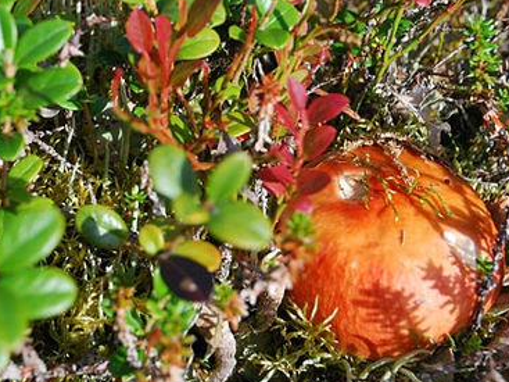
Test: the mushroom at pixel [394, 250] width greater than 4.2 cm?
Yes
